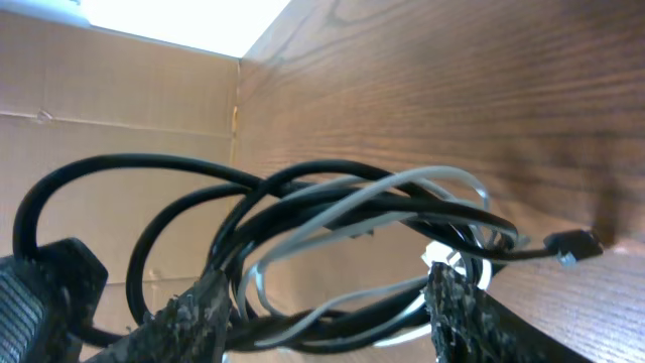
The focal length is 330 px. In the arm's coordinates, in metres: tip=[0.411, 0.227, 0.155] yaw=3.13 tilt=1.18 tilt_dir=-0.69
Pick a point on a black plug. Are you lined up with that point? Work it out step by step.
Black plug: at (574, 245)
Spot straight below the gripper: (595, 275)
Offset right in the picture ≈ -0.002 m
Offset up in the picture ≈ 0.016 m
Picture right, in the arm's axes = (cos(yaw), sin(yaw)) = (cos(3.13), sin(3.13)) = (-1.000, 0.012)
Picture up, in the arm's axes = (-sin(yaw), cos(yaw)) = (-0.012, -1.000)
Move = offset right * picture right + offset up * picture up = -0.002 * (-1.000, 0.012) + 0.016 * (-0.012, -1.000) = (0.002, -0.016) m
Goal = tip + move = (0.411, 0.227) + (0.002, -0.016) = (0.413, 0.211) m
Distance to move = sqrt(0.002^2 + (-0.016)^2) = 0.016 m
Lined up (within 0.02 m)? 0.016 < 0.02, so yes
